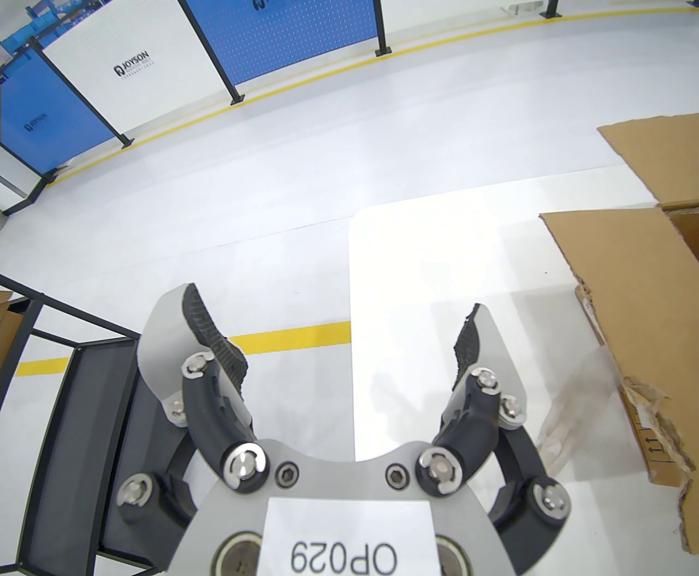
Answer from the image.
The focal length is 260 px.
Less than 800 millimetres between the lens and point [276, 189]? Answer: No.
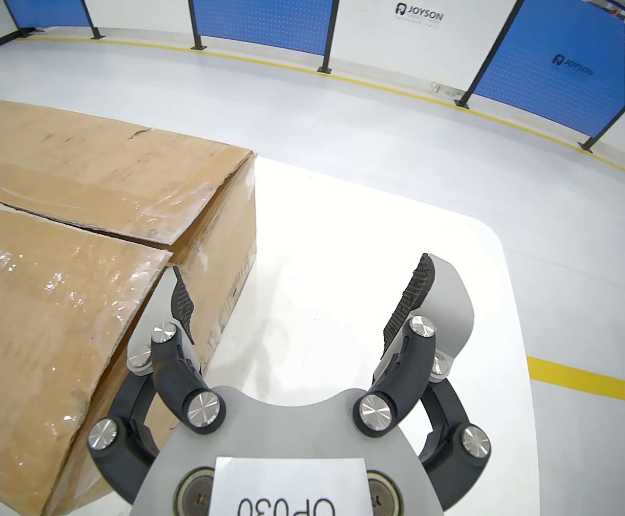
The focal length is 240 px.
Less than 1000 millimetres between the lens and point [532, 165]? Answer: No.
